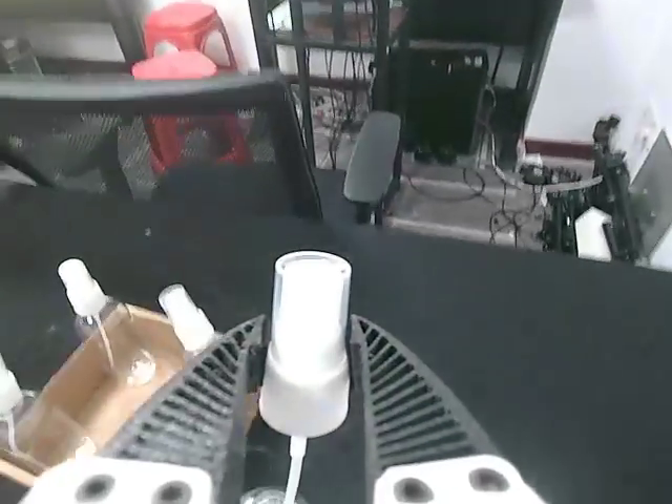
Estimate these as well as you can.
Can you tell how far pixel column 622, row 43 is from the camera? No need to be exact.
56 inches.
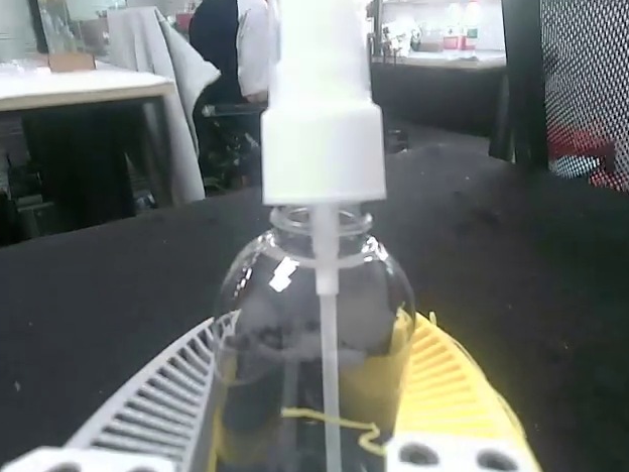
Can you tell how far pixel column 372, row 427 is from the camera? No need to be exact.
4 inches.
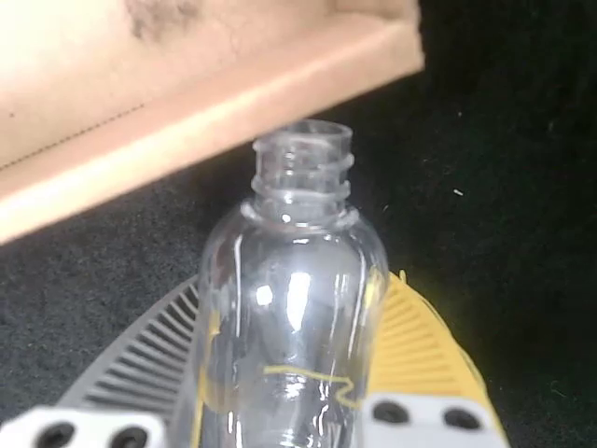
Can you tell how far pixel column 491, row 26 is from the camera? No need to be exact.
4 inches.
